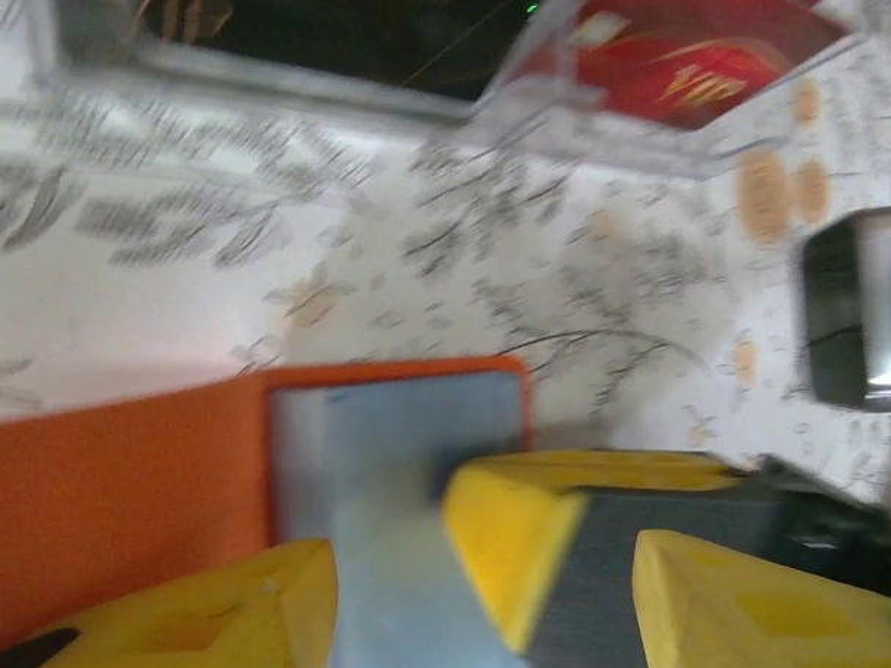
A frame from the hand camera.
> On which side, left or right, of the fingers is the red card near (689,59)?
Right
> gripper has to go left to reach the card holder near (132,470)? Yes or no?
Yes
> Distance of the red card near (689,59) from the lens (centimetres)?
15.4 cm
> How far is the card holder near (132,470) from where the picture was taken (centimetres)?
10.9 cm
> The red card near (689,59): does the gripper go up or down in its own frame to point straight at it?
Up
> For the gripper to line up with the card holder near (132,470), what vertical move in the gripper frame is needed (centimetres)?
Up by 0.4 cm
